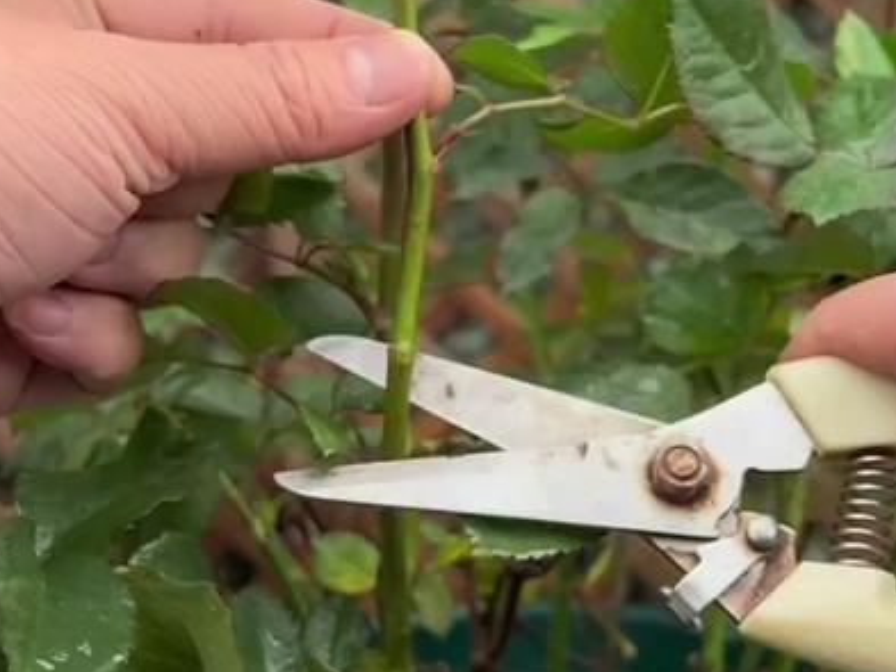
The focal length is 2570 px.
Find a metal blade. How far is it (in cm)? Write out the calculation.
Location: (527, 486)
Endpoints: (277, 477), (732, 495)
Size in pixels = √((732 − 277)² + (495 − 477)²) = 455 px
True size ≈ 7.6 cm
Depth = focal length × true size ÷ size in pixels = 2570 × 7.6 ÷ 455 = 42.9 cm
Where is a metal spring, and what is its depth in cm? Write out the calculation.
Location: (869, 509)
Endpoints: (858, 563), (883, 449)
Size in pixels = √((883 − 858)² + (563 − 449)²) = 117 px
True size ≈ 1.9 cm
Depth = focal length × true size ÷ size in pixels = 2570 × 1.9 ÷ 117 = 41.7 cm
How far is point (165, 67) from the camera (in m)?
0.443
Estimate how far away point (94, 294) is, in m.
0.501
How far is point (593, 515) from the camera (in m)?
0.423
